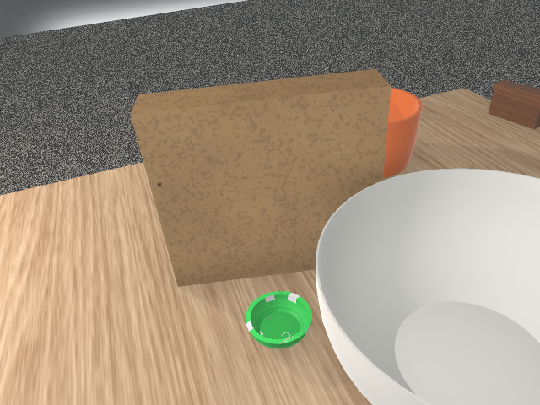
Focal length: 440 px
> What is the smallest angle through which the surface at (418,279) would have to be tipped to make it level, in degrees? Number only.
34
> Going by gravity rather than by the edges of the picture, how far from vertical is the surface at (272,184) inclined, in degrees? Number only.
0
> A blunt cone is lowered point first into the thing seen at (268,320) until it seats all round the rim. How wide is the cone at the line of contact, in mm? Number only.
45
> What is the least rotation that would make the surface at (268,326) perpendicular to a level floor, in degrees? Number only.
90
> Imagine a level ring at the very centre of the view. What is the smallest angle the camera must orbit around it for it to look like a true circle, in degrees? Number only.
55
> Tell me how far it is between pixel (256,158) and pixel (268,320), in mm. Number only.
135
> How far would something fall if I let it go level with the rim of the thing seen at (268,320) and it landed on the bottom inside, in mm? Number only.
15
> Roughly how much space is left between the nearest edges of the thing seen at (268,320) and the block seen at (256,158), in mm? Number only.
39
